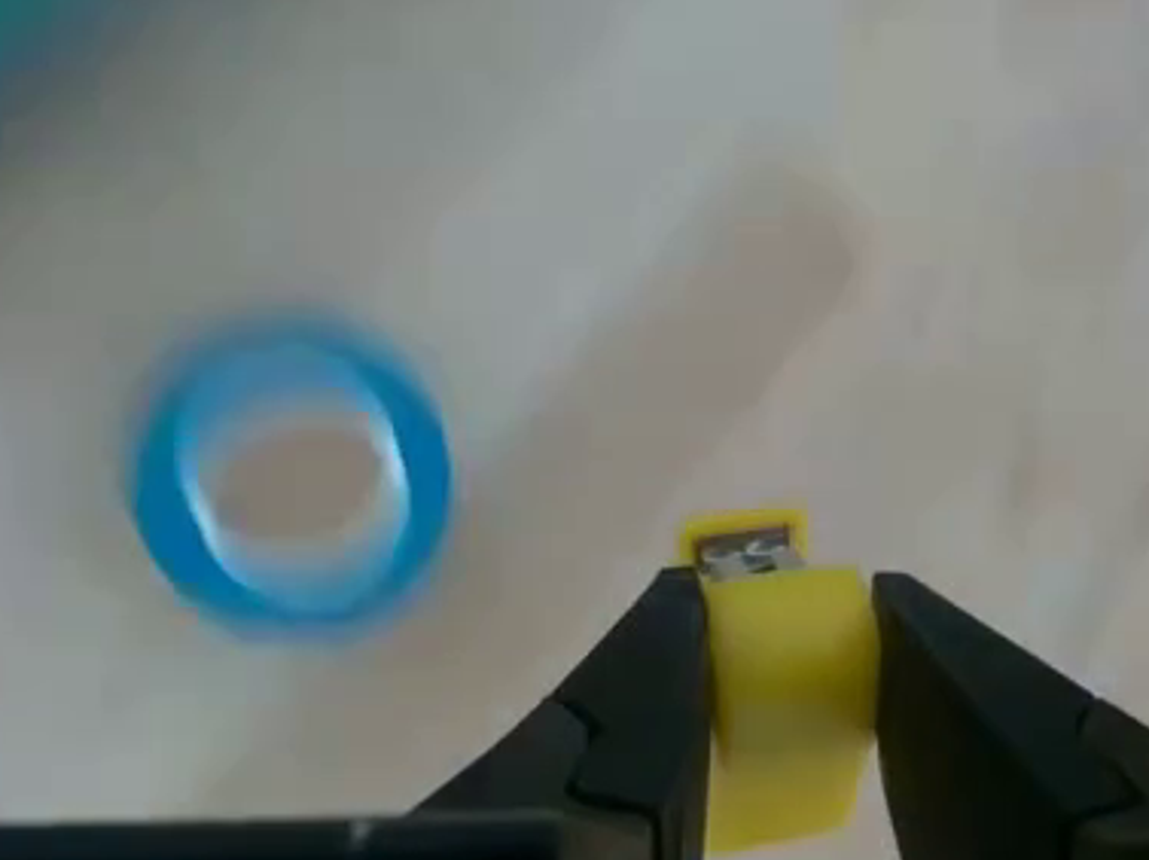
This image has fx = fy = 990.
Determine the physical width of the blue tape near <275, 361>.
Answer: approx. 6 cm
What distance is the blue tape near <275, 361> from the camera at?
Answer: approx. 20 cm
